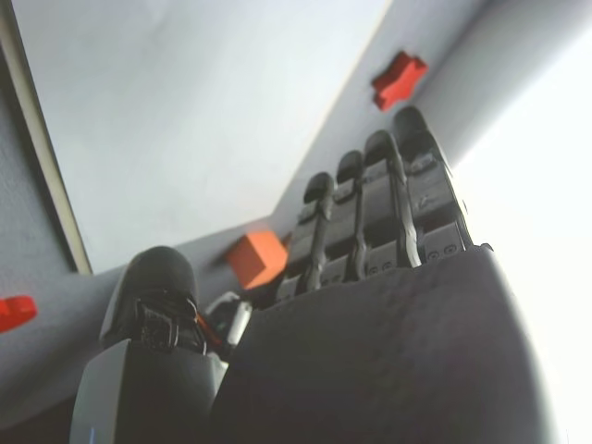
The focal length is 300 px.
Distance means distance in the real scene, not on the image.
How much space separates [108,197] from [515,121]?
41.6cm

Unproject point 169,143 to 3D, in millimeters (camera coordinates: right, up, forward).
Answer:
(-100, 63, 207)

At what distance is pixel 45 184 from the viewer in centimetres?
18.6

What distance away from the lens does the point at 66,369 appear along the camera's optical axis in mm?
483

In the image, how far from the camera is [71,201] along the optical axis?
0.647 feet

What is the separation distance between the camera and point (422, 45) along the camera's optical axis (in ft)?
0.994

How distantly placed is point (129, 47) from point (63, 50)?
0.027 metres

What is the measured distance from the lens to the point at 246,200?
1.112 feet

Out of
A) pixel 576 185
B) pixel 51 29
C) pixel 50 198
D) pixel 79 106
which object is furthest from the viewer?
pixel 576 185

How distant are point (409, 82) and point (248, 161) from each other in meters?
0.186

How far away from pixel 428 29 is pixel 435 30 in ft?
0.035

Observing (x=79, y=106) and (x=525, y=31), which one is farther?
(x=525, y=31)

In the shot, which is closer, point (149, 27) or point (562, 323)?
point (149, 27)

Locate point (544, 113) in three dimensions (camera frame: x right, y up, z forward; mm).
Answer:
(253, 137, 335)

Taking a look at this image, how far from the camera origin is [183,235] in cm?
32.3

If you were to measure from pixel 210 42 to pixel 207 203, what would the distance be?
6.31 inches

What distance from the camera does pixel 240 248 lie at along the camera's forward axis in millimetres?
424

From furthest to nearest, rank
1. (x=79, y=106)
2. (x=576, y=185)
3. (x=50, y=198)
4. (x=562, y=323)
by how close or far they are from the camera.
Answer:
(x=562, y=323) > (x=576, y=185) > (x=50, y=198) > (x=79, y=106)

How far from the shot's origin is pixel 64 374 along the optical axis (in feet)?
1.620

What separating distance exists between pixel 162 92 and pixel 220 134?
59 mm

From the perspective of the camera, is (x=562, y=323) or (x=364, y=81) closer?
(x=364, y=81)

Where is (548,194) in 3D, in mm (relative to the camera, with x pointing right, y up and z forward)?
(307, 55, 401)

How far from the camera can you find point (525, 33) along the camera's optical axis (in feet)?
0.976
